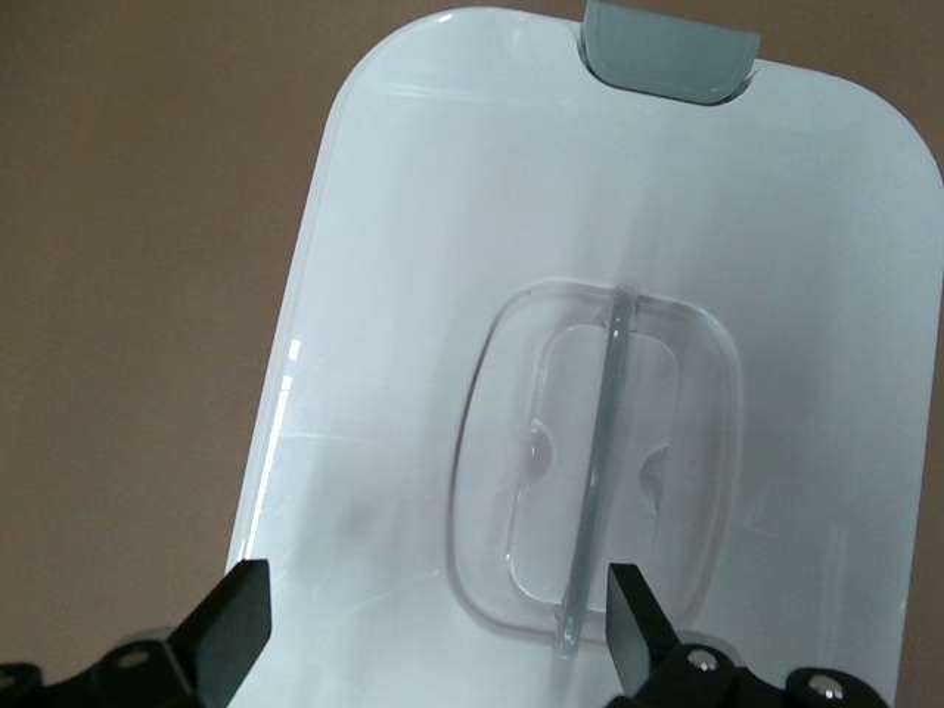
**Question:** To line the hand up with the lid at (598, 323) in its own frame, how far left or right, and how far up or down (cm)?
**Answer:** Right by 5.4 centimetres and up by 7.1 centimetres.

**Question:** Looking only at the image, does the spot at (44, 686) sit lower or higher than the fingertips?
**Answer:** Lower.

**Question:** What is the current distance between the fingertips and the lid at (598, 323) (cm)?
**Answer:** Around 10.2 centimetres.

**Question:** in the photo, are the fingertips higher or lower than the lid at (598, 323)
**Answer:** Lower.

